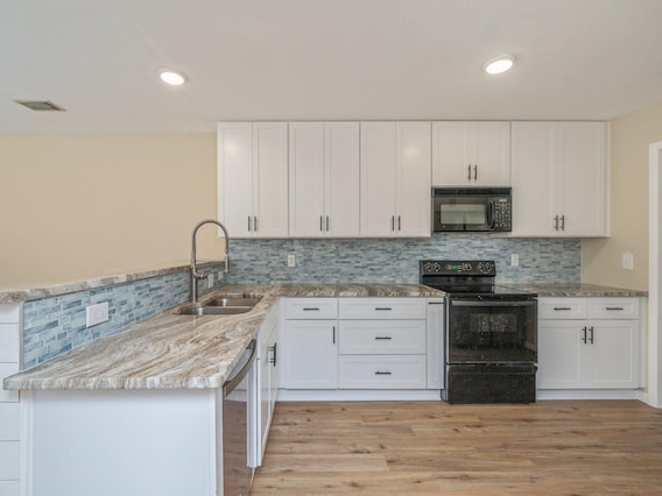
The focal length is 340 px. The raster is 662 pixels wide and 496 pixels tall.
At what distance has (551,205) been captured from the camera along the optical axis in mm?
2929

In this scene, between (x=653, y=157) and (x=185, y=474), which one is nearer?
(x=185, y=474)

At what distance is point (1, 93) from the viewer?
2.46m

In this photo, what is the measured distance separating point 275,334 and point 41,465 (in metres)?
1.54

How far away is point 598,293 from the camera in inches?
103

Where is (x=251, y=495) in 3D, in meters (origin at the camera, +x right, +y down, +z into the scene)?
(-0.40, 1.24, 1.70)

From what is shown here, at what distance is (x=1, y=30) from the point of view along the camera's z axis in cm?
176

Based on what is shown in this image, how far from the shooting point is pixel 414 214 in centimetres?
296

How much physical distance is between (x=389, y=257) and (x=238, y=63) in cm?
206

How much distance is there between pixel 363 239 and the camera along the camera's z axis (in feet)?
10.8

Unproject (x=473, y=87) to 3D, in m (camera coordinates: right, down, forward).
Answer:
(0.99, -1.11, 2.30)

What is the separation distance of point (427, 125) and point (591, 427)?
2600 mm

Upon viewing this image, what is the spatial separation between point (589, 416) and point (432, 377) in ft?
3.71

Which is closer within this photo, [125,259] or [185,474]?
[185,474]

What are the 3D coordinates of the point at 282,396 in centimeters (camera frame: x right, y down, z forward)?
(-39, 120, 273)

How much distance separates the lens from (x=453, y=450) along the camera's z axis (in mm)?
2041

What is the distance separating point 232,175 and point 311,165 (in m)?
0.70

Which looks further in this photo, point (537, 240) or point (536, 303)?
point (537, 240)

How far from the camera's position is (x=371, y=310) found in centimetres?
270

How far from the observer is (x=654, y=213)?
2.52 metres

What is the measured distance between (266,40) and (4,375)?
1788 mm

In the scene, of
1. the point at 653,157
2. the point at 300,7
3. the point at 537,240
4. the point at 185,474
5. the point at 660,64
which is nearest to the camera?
the point at 185,474

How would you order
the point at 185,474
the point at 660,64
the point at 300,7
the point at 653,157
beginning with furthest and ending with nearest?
1. the point at 653,157
2. the point at 660,64
3. the point at 300,7
4. the point at 185,474
